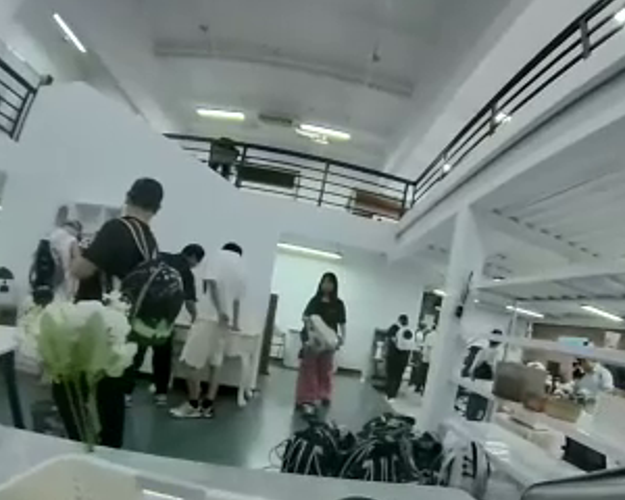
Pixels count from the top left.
> camera to point (107,215) distance pls
~3.42 m
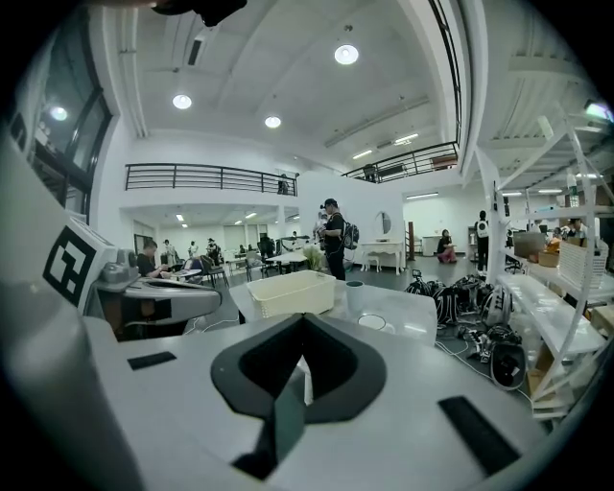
> camera to point (186,234) distance pls
~5.59 m
